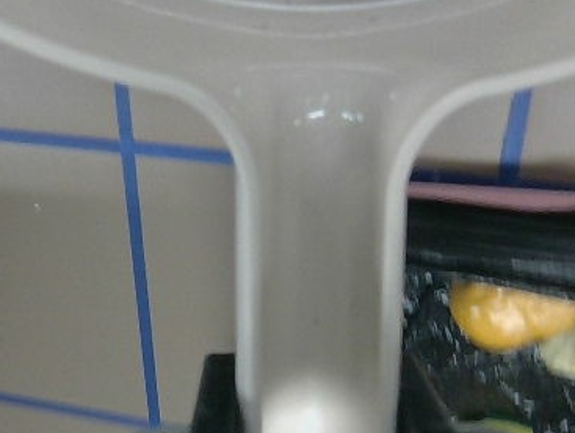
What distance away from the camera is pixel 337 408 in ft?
0.46

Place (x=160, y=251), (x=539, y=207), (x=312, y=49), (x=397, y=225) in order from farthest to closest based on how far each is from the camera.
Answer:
(x=160, y=251)
(x=539, y=207)
(x=312, y=49)
(x=397, y=225)

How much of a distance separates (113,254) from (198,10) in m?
0.35

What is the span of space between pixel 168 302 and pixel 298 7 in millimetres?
357

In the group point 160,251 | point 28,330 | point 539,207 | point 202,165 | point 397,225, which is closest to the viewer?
point 397,225

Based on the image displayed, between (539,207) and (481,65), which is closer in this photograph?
(481,65)

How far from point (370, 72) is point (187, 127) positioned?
321 mm

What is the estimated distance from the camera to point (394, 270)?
137mm

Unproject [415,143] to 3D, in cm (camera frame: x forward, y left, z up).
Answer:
(13.9, -2.4, 1.4)

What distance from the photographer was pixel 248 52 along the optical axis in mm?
158

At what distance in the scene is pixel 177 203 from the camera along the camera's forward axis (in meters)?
0.48

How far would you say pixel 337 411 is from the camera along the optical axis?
14.0 cm

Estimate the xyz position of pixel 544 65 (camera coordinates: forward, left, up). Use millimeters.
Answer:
(140, -48, 29)

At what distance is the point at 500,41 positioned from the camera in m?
0.16

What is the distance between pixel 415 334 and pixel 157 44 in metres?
0.35

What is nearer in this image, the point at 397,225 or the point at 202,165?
the point at 397,225

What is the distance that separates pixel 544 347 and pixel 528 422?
6.2 centimetres

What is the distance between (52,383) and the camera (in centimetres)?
55.9

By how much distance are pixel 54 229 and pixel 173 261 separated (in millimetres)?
91

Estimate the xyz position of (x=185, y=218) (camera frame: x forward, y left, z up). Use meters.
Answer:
(0.479, 0.068, -0.002)

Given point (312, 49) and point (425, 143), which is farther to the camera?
point (425, 143)

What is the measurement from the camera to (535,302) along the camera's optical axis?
42.0 cm

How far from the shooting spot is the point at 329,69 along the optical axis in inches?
5.72
